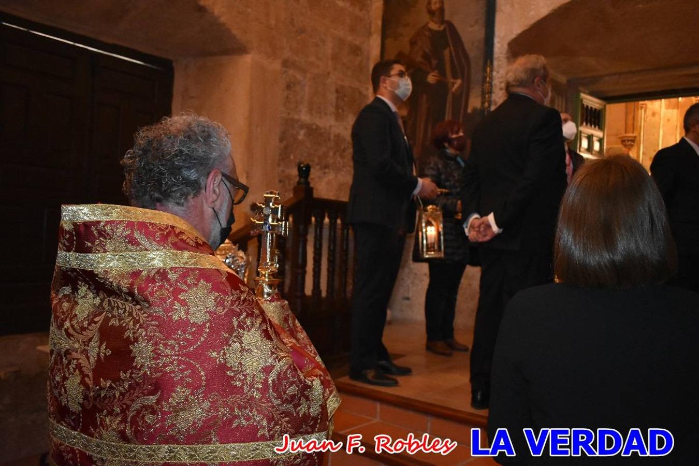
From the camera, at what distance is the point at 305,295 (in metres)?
4.48

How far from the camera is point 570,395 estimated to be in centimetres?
130

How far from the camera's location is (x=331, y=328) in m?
4.56

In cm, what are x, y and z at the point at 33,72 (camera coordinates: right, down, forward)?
(-237, -121, 463)

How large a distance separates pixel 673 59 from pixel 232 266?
450cm

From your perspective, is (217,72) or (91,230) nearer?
(91,230)

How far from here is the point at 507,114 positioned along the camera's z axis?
3148mm

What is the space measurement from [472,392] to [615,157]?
82.1 inches

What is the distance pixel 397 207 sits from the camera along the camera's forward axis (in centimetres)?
365

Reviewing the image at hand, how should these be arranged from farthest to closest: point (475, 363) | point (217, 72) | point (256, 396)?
1. point (217, 72)
2. point (475, 363)
3. point (256, 396)

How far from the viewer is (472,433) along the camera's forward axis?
2422 millimetres

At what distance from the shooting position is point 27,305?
182 inches

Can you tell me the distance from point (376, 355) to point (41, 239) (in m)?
2.82

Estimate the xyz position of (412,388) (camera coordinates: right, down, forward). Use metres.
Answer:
(0.37, 0.90, 3.59)

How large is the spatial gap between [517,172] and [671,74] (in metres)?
3.51

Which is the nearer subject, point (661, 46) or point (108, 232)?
point (108, 232)

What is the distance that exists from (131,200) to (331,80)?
4.94m

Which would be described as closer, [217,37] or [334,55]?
[217,37]

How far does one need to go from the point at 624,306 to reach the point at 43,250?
4553 millimetres

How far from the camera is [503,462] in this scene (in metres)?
1.45

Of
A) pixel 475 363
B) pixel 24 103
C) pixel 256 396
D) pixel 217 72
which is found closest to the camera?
pixel 256 396

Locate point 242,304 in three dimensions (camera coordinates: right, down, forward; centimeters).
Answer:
(-24, 16, 138)

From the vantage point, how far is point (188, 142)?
1.59m
